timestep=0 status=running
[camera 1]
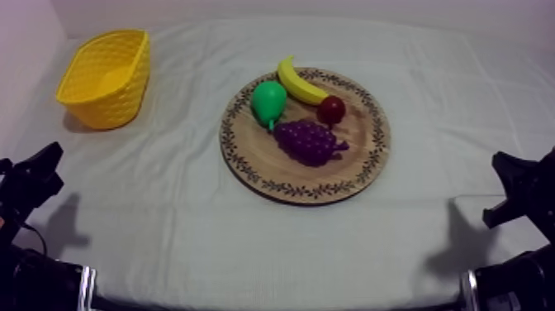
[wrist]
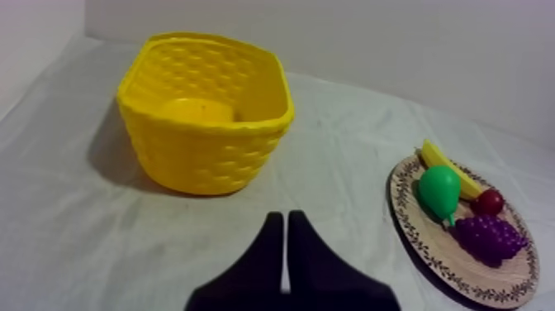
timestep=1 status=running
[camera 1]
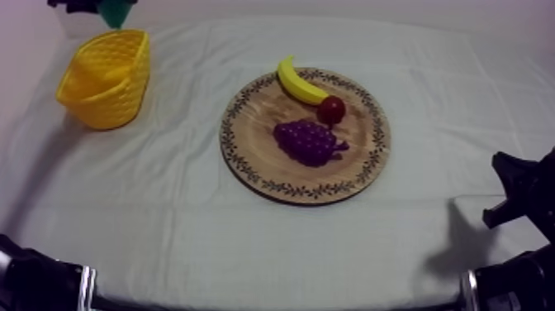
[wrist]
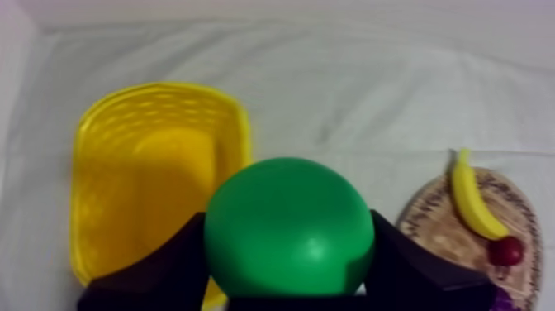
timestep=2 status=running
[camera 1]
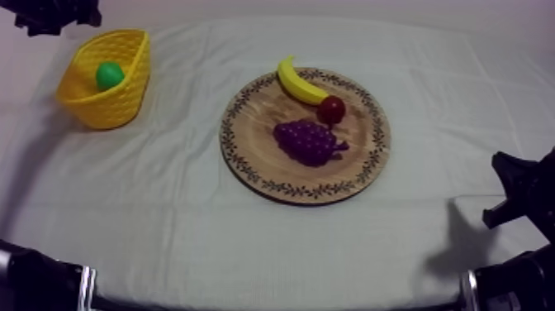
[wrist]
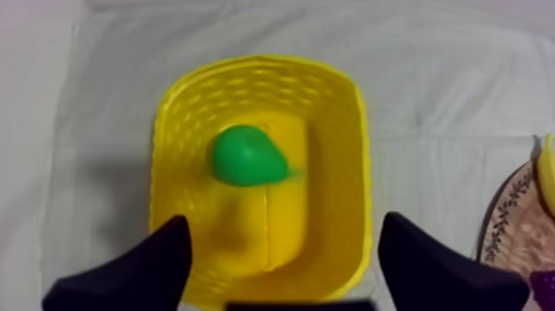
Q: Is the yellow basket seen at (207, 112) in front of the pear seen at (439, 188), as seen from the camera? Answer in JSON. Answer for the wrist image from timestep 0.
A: {"result": false}
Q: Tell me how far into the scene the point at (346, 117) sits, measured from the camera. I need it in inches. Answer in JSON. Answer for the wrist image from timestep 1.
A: {"result_in": 17.6}
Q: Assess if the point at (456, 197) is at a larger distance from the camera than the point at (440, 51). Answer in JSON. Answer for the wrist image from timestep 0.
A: {"result": false}
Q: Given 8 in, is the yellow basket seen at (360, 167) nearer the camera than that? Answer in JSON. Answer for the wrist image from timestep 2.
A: {"result": false}
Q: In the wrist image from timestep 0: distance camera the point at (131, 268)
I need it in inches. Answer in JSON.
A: {"result_in": 10.6}
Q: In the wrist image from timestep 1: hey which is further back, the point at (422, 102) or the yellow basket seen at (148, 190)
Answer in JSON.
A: {"result": "point at (422, 102)"}
